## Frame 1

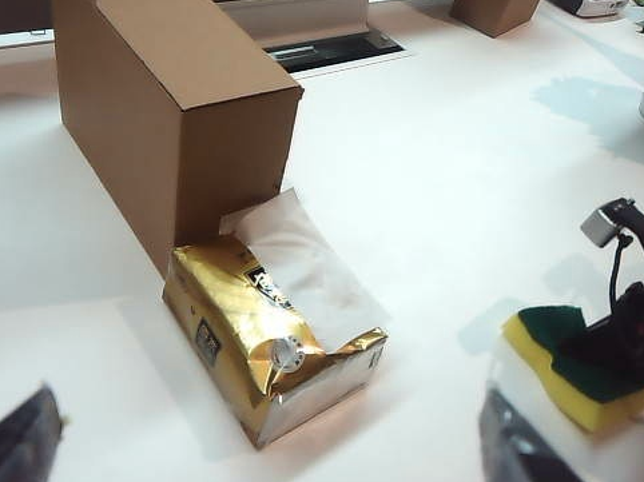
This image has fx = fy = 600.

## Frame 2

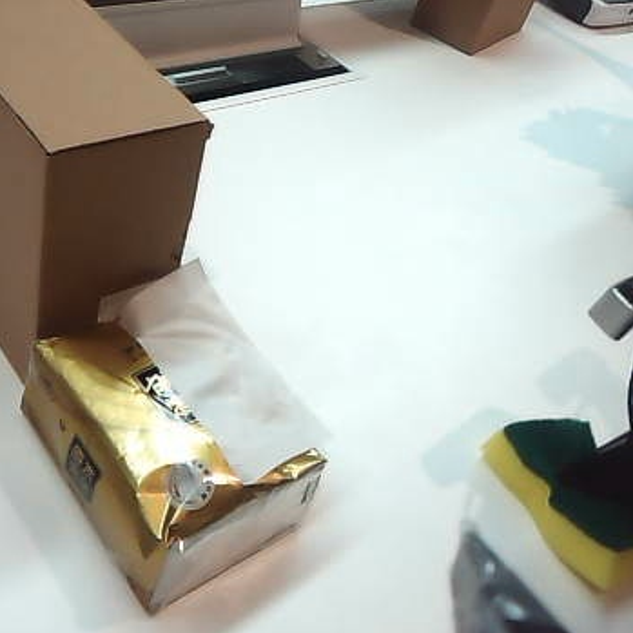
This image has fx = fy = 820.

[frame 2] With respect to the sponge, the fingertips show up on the left side of the frame.
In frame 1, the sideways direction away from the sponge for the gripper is left.
